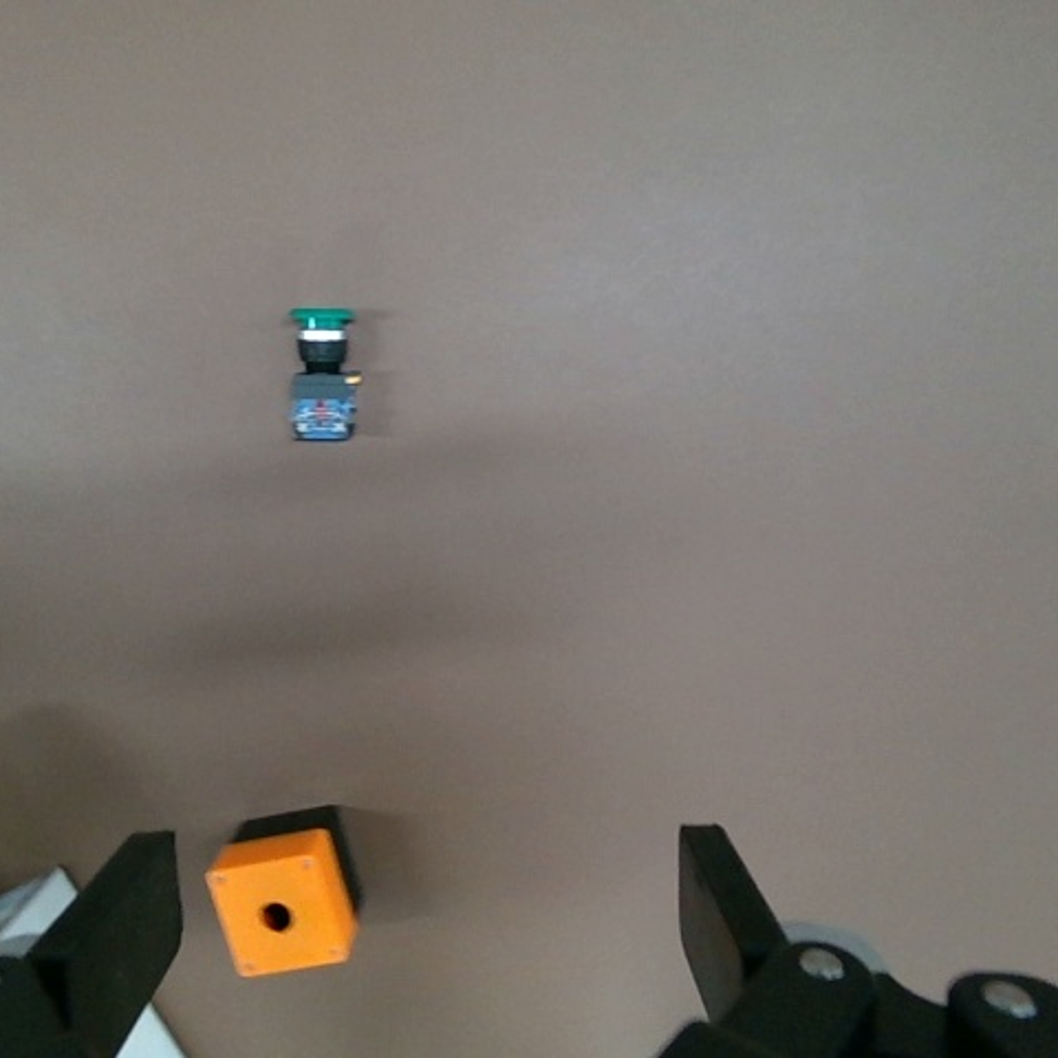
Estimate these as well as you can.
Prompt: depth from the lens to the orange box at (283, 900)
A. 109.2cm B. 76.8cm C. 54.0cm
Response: C. 54.0cm

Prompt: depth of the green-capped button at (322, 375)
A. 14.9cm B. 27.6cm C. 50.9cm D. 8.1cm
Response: C. 50.9cm

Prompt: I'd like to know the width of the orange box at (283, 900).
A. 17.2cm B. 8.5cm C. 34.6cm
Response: B. 8.5cm

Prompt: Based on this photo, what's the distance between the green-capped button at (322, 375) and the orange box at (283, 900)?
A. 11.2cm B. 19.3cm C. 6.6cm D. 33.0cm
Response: D. 33.0cm

